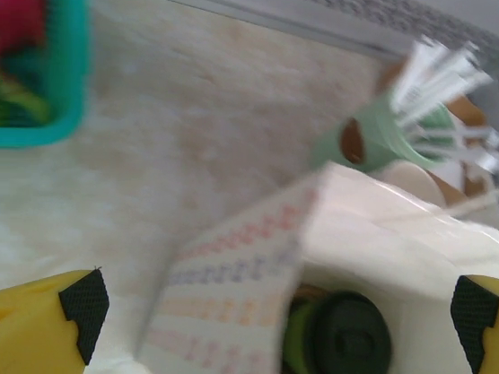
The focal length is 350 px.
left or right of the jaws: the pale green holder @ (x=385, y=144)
Right
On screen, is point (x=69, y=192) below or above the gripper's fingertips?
Above
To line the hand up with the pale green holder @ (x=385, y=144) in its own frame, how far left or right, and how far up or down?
Right: 4.6 in and down: 3.2 in
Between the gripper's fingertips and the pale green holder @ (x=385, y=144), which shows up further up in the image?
The pale green holder @ (x=385, y=144)
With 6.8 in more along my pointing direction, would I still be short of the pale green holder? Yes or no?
Yes
